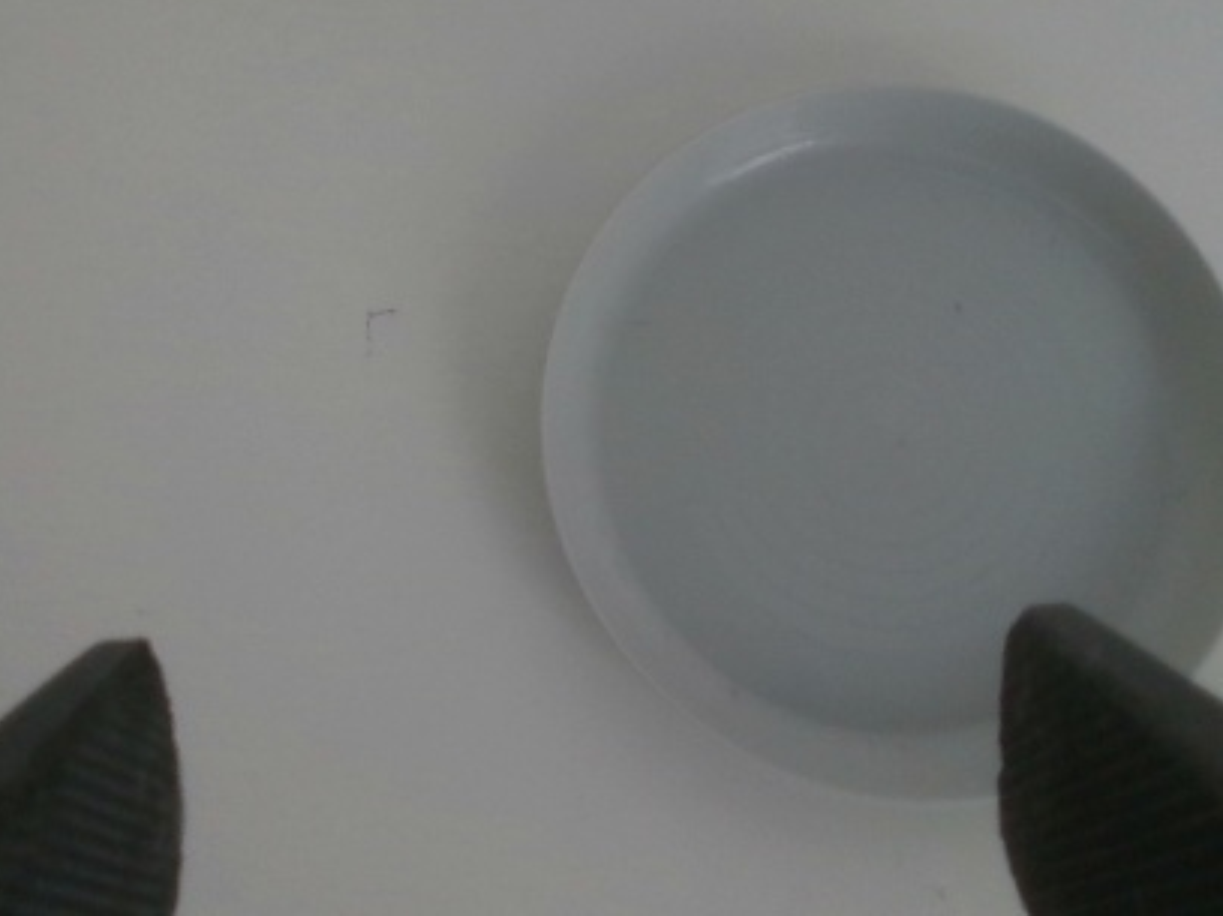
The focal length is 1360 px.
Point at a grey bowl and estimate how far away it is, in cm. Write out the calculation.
Pixel: (908, 430)
Edges: (598, 617), (1196, 253)
Span in pixels = √((1196 - 598)² + (617 - 253)²) = 700 px
Physical span ≈ 19.6 cm
Distance from the camera = focal length × physical span / span in pixels = 1360 × 19.6 / 700 = 38.1 cm
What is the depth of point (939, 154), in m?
0.404
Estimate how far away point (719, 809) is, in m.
0.347
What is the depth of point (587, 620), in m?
0.360
